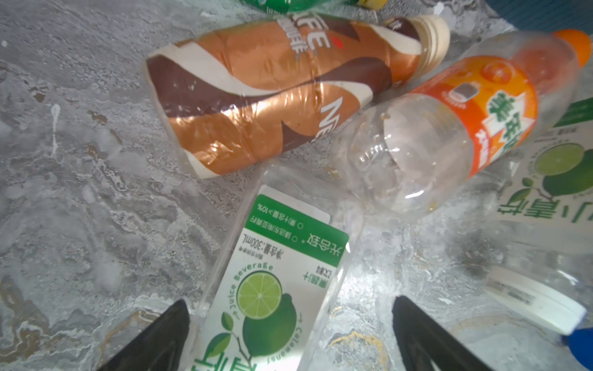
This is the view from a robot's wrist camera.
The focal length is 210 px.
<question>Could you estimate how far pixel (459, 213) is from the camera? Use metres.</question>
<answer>0.162 metres</answer>
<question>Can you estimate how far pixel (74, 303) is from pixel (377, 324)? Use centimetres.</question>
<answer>20.6 centimetres</answer>
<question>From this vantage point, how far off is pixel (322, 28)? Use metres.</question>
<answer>0.091 metres</answer>
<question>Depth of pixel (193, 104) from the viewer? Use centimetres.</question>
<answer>7.6 centimetres</answer>
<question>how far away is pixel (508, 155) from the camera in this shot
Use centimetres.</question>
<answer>16.6 centimetres</answer>
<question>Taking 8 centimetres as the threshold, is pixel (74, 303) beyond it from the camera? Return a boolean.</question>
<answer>true</answer>
